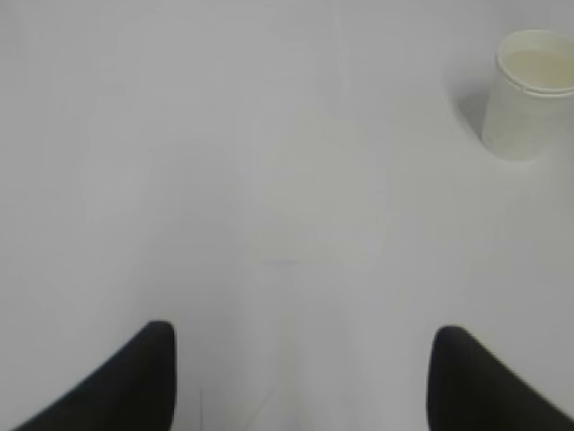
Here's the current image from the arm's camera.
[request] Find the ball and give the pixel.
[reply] I can't find the ball in this picture.
[request] Is the spot at pixel 244,61 more remote from the camera than the spot at pixel 498,315?
[reply] yep
[request] Need depth of the cup at 536,92 from the camera. In centimeters, please.
[reply] 39.7 centimetres
